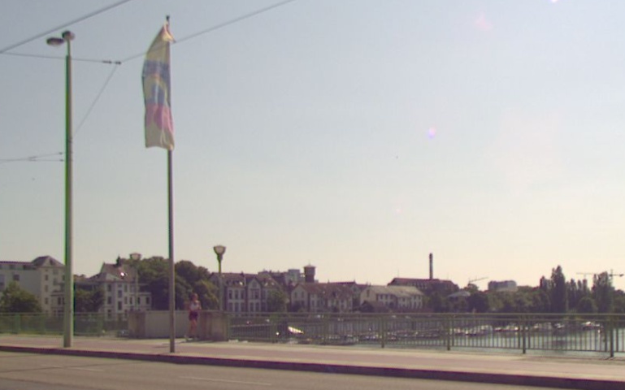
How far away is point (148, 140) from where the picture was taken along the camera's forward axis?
23801 mm

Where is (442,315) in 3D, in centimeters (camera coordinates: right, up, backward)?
(376, -337, -2296)

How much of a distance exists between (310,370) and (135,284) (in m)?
16.1

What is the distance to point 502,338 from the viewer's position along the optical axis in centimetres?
2167

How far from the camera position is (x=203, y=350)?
2625 centimetres

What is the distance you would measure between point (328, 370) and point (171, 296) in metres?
7.18

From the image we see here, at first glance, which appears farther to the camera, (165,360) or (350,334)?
(350,334)

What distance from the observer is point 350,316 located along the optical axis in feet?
83.3

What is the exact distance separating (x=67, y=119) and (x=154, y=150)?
6767mm

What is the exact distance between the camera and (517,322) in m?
21.3

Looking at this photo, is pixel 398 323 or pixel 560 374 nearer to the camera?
pixel 560 374

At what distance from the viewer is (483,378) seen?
16.0 m

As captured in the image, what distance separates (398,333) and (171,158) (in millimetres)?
8545

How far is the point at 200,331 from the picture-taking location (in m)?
30.2

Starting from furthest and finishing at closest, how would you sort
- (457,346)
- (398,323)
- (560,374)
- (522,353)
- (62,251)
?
(62,251) → (398,323) → (457,346) → (522,353) → (560,374)

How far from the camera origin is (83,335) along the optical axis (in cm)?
3624

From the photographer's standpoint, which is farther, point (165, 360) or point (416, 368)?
point (165, 360)

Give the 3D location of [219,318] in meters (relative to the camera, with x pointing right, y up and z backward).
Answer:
(-3.36, -4.41, -29.59)

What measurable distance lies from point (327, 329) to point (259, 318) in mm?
3226

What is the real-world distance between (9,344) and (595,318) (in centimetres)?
2448

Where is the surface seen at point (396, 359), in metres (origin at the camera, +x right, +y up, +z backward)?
(2.16, -4.12, -20.49)

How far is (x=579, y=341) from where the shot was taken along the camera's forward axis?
64.8ft

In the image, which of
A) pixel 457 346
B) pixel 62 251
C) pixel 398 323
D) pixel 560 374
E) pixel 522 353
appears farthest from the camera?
pixel 62 251
